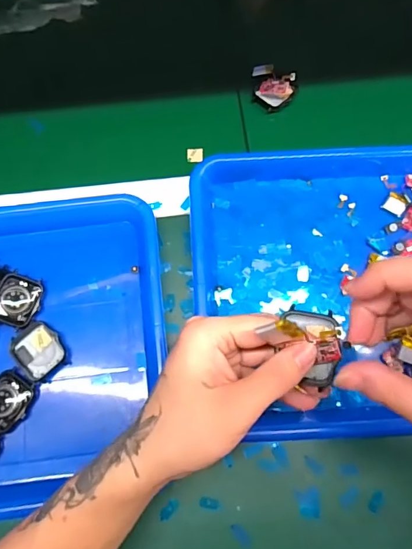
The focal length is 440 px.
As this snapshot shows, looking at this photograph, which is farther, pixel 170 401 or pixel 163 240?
pixel 163 240

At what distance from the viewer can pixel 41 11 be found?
0.67 m

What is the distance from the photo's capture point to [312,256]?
40.1cm

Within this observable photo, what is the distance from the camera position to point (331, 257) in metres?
0.40

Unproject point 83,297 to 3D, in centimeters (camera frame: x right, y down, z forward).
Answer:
(-11.0, 2.0, 39.5)

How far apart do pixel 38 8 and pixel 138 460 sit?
70.5 cm

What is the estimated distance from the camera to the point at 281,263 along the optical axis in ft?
1.31

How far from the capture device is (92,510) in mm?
257

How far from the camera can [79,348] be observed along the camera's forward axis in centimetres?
38.3

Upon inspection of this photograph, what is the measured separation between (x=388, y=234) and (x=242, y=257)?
0.458ft

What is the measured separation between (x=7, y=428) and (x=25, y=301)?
103 millimetres

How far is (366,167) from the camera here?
1.440ft

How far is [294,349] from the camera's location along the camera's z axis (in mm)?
258

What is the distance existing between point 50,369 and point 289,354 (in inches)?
8.39

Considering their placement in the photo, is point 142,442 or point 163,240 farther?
point 163,240

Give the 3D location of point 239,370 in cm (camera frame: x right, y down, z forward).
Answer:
(2.2, 6.3, 29.6)

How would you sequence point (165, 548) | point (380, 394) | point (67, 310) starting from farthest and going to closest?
point (67, 310) > point (165, 548) > point (380, 394)

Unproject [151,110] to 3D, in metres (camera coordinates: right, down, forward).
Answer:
(-0.129, -0.388, 1.006)

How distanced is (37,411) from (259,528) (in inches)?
7.83

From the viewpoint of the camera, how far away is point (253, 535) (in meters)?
0.35

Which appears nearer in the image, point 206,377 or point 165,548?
point 206,377

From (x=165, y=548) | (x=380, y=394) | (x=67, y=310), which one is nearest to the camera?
(x=380, y=394)

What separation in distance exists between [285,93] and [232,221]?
0.504 feet
